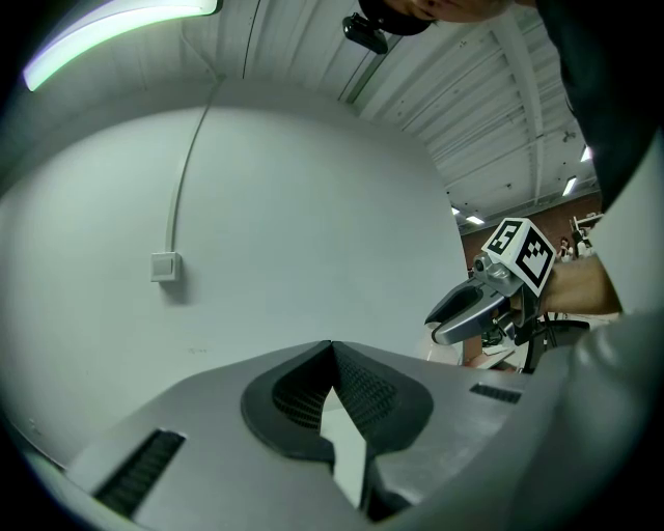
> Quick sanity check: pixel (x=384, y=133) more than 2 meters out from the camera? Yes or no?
no
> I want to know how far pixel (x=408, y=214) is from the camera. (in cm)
about 93.2 centimeters
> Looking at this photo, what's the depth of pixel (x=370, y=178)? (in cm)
about 83.7 centimeters
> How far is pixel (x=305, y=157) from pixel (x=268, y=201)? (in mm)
about 324 millimeters
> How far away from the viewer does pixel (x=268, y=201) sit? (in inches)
about 22.0 inches
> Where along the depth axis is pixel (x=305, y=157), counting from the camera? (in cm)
about 67.0 centimeters
